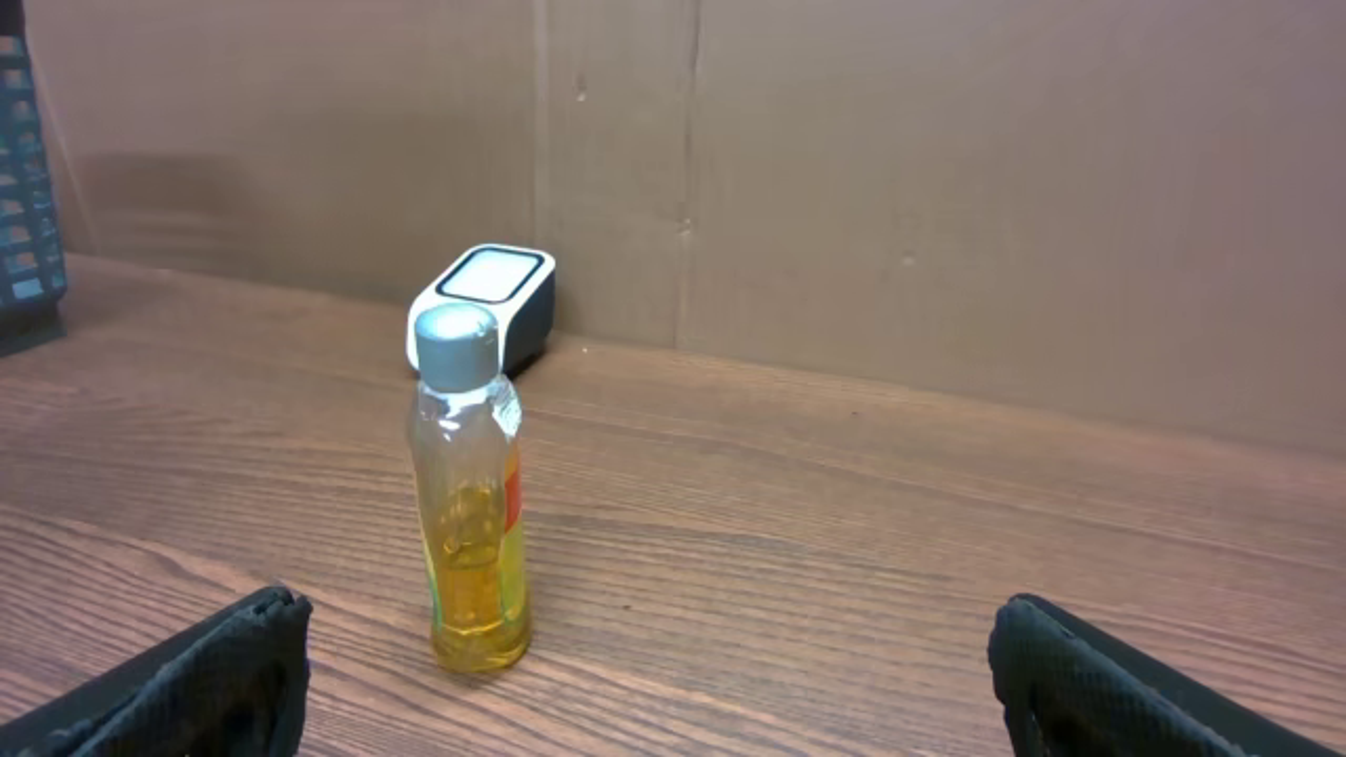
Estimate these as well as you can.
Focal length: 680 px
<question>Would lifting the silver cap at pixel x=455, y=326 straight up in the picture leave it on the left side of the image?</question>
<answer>yes</answer>
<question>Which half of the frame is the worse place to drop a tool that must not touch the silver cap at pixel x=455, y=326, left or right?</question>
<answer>left</answer>
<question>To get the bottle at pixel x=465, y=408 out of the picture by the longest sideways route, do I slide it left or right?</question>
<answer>right</answer>
